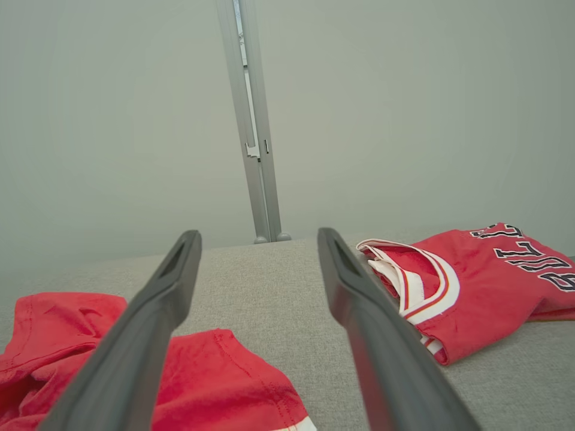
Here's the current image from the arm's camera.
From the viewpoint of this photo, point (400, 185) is 794 mm away.
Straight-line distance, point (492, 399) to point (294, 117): 628 mm.
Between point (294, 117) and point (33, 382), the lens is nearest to point (33, 382).
